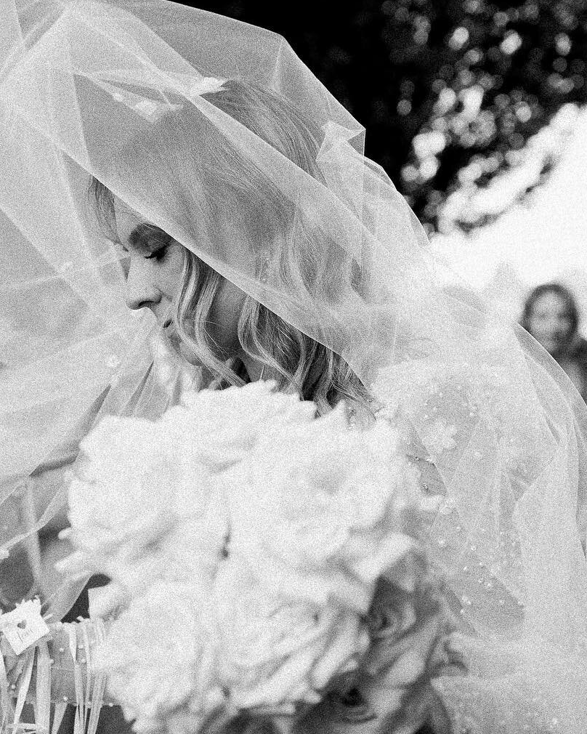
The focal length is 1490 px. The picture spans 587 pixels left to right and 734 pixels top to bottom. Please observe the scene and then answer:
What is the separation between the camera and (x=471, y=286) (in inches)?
89.5

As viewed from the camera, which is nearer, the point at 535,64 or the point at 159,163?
the point at 159,163

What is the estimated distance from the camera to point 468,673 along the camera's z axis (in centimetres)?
177

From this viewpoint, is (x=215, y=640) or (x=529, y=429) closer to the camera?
(x=215, y=640)

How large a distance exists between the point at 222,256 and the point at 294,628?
2.75ft

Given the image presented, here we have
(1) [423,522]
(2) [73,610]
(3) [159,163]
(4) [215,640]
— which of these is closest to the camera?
(4) [215,640]

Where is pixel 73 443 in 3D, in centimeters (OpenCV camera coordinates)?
(-36, 13, 244)

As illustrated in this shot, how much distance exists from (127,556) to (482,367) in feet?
2.85

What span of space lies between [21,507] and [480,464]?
83 centimetres

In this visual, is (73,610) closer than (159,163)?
No

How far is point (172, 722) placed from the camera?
4.46 ft

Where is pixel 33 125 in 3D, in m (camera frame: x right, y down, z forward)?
(-0.38, -0.35, 2.18)

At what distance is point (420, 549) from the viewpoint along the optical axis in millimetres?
1451

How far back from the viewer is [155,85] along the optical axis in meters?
2.14

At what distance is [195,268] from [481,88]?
11795mm

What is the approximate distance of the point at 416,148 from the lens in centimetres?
1362

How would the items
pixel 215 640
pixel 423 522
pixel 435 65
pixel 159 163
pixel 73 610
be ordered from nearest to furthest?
pixel 215 640 < pixel 423 522 < pixel 159 163 < pixel 73 610 < pixel 435 65

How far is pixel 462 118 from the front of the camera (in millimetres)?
13631

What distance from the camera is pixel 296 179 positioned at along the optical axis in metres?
2.11

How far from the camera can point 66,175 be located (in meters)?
2.34

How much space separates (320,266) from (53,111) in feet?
1.47

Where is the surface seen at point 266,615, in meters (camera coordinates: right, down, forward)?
(-0.02, 0.23, 1.34)

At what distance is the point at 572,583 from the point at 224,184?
724 millimetres
